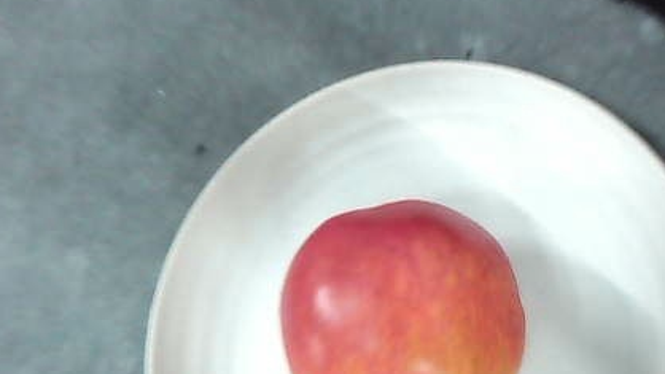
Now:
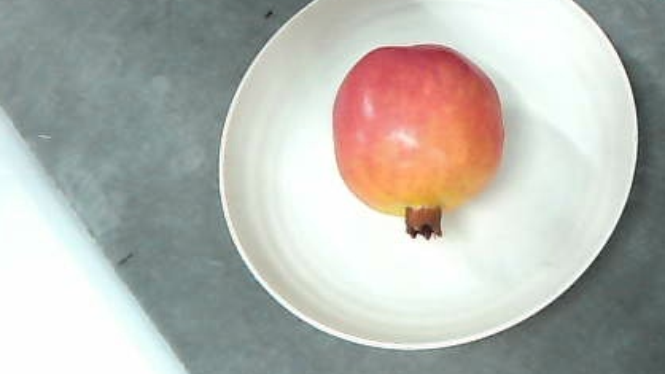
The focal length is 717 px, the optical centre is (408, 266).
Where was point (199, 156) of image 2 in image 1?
[133, 355]
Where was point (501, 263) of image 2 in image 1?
out of view
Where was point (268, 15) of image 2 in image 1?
[200, 151]
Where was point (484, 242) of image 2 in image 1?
out of view
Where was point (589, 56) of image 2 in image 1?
[633, 182]
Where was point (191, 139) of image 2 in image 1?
[121, 331]
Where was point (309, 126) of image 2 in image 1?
[265, 306]
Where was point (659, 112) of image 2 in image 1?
out of view
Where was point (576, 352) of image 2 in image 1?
out of view
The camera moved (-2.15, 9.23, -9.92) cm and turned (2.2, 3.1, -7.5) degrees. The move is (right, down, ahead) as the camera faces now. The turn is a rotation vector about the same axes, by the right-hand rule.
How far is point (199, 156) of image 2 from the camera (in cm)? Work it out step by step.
Match in image 1: (133, 355)
Lens distortion: small
Corrected for the turn = (133, 355) rotated by (-2.2, -3.1, 7.5) degrees = (75, 345)
Disparity in y = 345 − 156 = 189 px
Pixels from centre = 345 − 266 = 79 px
Depth = (focal length × move down − pixels from centre × move ahead) / disparity = (717 × 9.23 − 79 × (-9.92)) / 189 = (6617.91 − (-783.68)) / 189 = 7401.59 / 189 = 39.2 cm
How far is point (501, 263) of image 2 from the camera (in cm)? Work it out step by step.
Match in image 1: out of view, so can't triangulate
Depth by eye ≈ 34.3 cm
